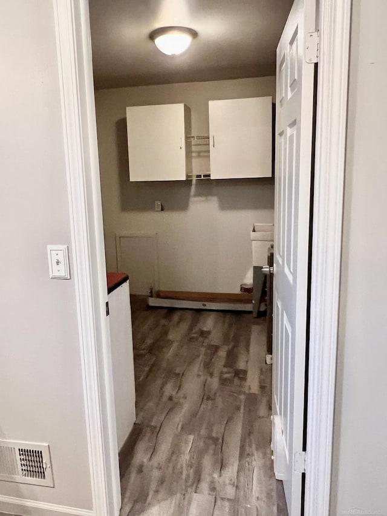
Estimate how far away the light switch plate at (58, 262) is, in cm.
146.8
